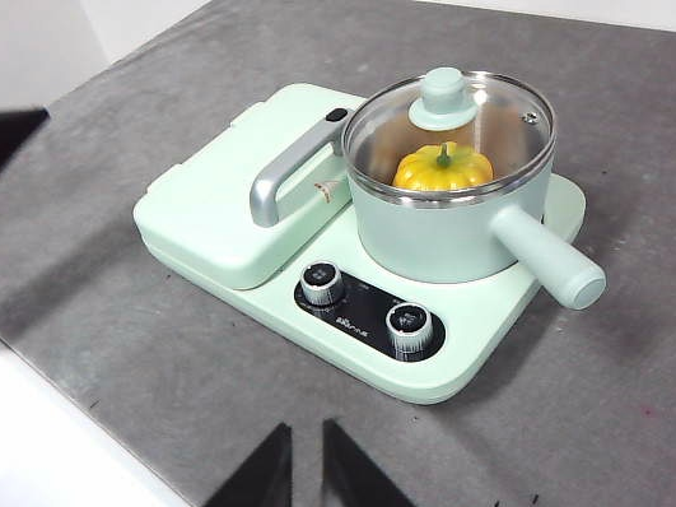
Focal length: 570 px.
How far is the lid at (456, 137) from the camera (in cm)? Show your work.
Physical span ≈ 15.8 cm
Opposite edges: (343, 137), (554, 137)
Span in the image = 554 - 343 = 211 px
Depth = focal length * physical span / span in the image = 570 * 15.8 / 211 = 42.7 cm
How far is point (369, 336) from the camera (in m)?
0.43
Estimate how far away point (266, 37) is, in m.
0.94
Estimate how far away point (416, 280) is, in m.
0.47
